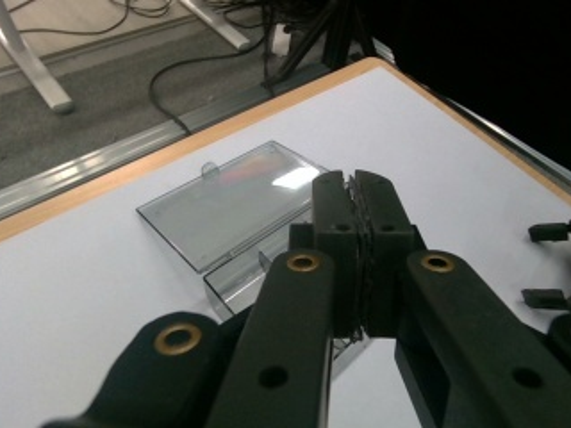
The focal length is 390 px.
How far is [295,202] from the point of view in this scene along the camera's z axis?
1.327 feet

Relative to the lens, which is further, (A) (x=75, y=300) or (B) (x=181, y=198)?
(B) (x=181, y=198)

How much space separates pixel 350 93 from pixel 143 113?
1.05m

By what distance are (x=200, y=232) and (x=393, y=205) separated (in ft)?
1.01

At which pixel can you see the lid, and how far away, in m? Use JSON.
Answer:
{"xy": [231, 202], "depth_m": 0.418}

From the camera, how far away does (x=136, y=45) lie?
1665 millimetres

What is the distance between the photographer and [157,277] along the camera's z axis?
0.38 metres

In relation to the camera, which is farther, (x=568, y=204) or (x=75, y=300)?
(x=568, y=204)

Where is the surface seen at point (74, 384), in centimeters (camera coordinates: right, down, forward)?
(-16.4, 13.3, 31.7)

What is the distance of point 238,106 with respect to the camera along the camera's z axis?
59.57 inches

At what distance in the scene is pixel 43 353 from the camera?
0.33 m

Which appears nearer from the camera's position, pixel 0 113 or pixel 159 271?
pixel 159 271

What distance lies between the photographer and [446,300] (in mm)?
64

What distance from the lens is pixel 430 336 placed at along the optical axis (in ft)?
0.21

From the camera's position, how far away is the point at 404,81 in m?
0.62

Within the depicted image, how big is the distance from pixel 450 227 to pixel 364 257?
40.2 cm

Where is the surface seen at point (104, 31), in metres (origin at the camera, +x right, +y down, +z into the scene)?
(-0.754, -0.767, 1.694)

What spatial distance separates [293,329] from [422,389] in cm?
3.1
